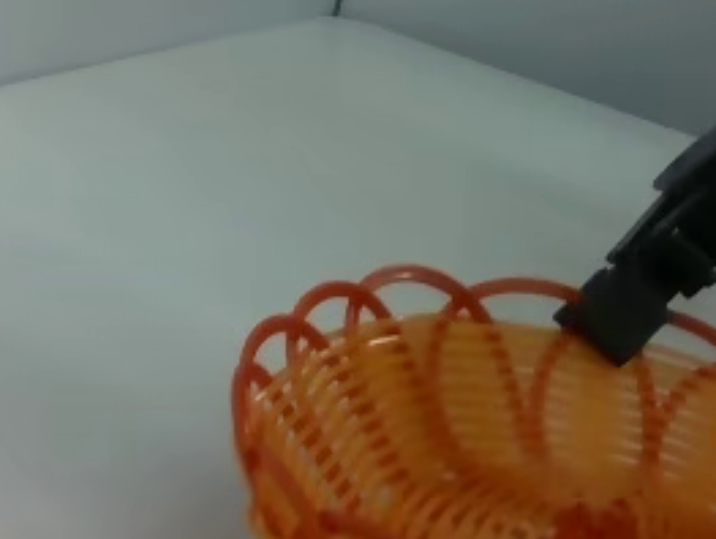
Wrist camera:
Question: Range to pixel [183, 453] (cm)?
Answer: 42.0 centimetres.

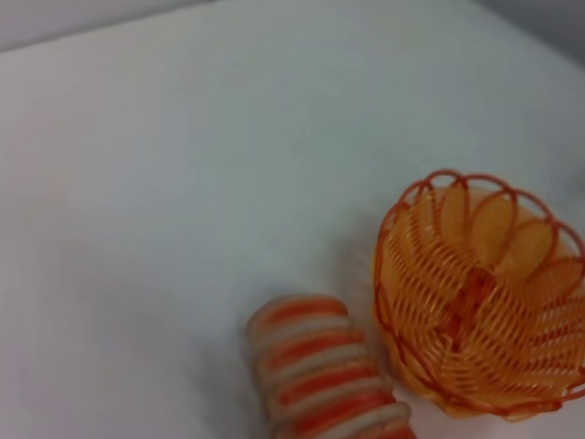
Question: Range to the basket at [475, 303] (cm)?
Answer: 33.1 centimetres.

